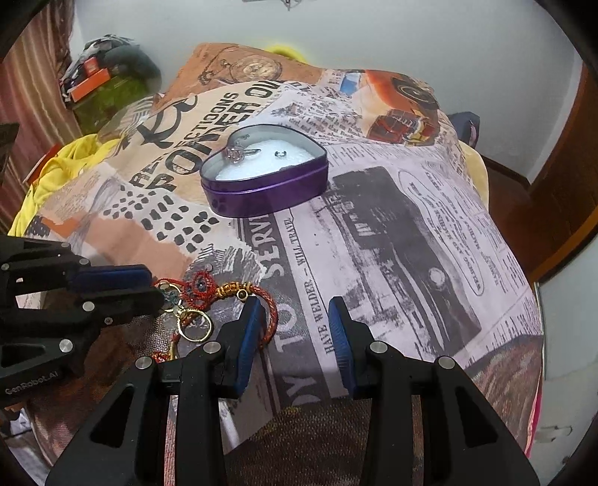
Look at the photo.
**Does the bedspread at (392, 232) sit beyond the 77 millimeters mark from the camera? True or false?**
true

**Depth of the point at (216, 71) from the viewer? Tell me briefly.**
429 millimeters, roughly.

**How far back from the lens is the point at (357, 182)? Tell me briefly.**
Depth: 189 millimeters.

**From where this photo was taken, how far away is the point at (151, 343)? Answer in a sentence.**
Its depth is about 109 millimeters.

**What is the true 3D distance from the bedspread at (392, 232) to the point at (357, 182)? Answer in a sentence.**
It's about 60 millimeters.

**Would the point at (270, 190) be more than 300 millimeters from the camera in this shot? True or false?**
false

